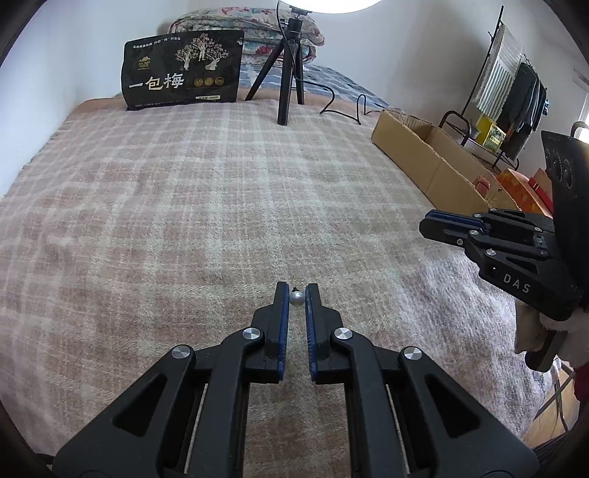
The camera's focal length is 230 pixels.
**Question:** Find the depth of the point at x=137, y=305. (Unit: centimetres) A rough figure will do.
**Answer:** 12 cm

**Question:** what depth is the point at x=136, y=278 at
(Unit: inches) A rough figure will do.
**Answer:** 5 in

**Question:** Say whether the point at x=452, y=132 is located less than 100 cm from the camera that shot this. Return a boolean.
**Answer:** false

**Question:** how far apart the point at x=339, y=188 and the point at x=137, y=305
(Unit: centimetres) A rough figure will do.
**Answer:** 22 cm

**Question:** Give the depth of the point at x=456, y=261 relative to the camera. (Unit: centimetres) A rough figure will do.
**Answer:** 20 cm

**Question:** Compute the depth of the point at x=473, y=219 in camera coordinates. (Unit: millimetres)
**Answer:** 141 mm

